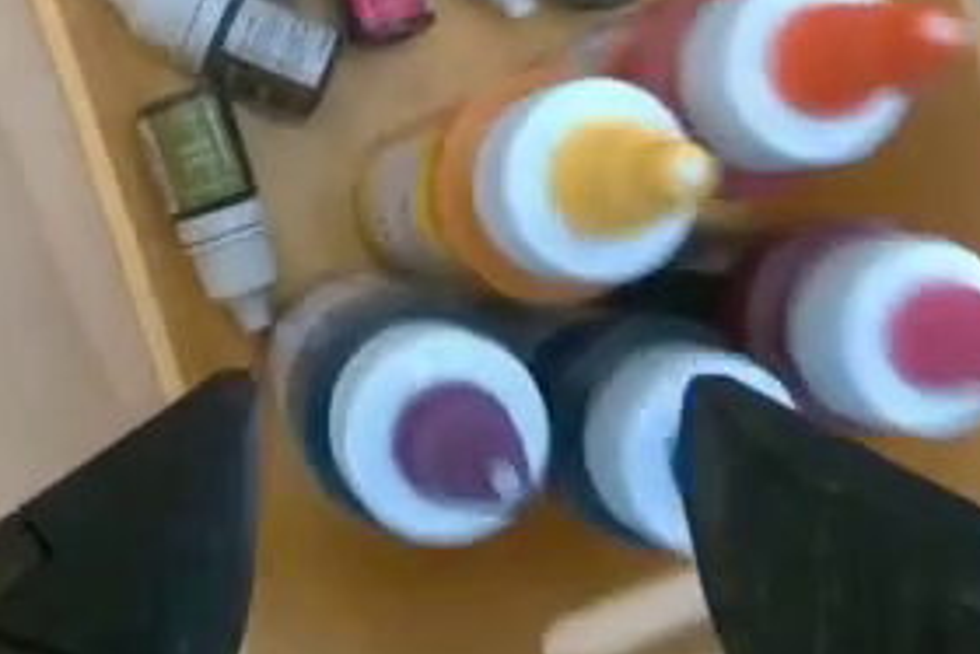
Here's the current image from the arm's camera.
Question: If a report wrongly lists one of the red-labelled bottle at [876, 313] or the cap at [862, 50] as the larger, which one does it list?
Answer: The cap.

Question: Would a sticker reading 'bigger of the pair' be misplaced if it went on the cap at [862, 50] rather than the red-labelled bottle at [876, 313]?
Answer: Yes.

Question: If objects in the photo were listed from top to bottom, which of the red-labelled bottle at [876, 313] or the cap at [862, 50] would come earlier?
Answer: The cap.

